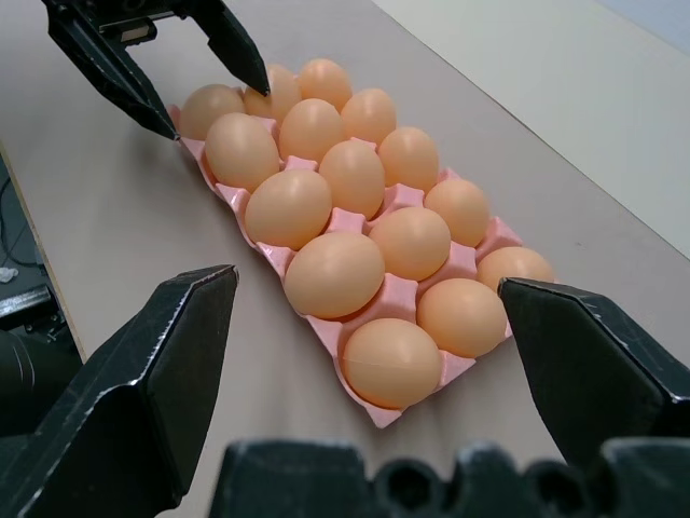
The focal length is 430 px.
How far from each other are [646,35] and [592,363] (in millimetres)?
708

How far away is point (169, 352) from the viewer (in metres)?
0.063

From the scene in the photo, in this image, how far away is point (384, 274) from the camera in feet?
0.661

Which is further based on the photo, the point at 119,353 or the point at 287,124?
the point at 287,124

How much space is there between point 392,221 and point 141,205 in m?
0.151

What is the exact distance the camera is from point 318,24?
443 mm

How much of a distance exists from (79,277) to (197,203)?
7.9 centimetres

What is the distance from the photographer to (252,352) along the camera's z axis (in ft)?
0.686

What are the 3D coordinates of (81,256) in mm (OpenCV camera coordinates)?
(-138, -1, 226)

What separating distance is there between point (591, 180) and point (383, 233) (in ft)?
0.756

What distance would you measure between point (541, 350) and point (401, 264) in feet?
0.417

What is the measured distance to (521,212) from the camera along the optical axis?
307 mm

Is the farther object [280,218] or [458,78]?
[458,78]

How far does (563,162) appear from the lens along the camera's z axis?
1.170 ft

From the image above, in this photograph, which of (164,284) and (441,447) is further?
(441,447)

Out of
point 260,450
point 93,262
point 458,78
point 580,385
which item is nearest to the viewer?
point 260,450

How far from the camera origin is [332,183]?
231 mm

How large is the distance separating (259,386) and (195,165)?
160 millimetres

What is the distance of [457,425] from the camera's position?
20.2 cm

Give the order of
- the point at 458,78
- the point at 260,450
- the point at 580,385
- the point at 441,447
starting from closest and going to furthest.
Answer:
the point at 260,450
the point at 580,385
the point at 441,447
the point at 458,78

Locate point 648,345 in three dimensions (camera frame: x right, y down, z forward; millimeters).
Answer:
(47, 13, 64)

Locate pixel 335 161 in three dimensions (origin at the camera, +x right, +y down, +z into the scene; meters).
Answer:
(-0.002, -0.053, 0.234)

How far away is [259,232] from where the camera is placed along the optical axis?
0.691ft
